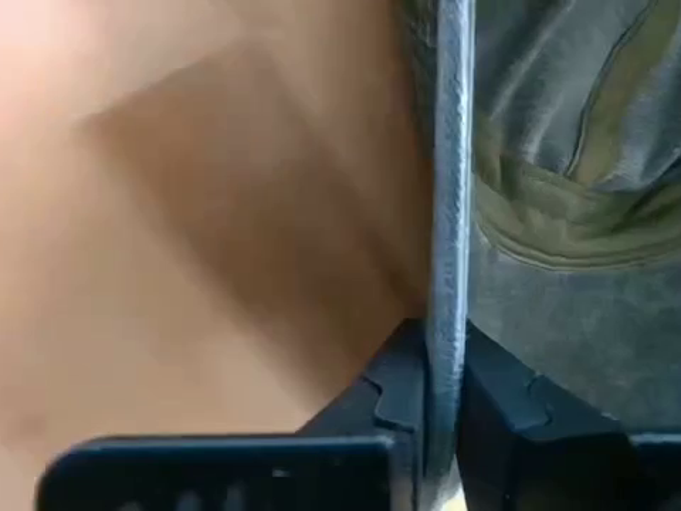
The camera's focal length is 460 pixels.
Does the brim seen at [450, 185] sit beyond the 20 centimetres mark from the camera? Return a boolean. Answer: false
Does the spot at [514, 240] sit beyond the 21 centimetres mark from the camera? Return a boolean. Answer: false
Does the spot at [4, 283] sit beyond the 20 centimetres mark from the camera? Return a boolean. Answer: false
Does the spot at [74, 84] sit beyond the 4 centimetres mark from the camera? Return a boolean. Answer: true
Does the spot at [392, 362] sit beyond the 6 centimetres mark from the camera? Return a boolean. Answer: true
Does the spot at [217, 254] sit beyond the 8 centimetres mark from the camera? Return a boolean. Answer: true
What distance is the spot at [80, 341] from the camera at? Answer: approximately 10.2 centimetres
Depth estimate for the spot at [270, 102], please. Answer: approximately 10.2 centimetres
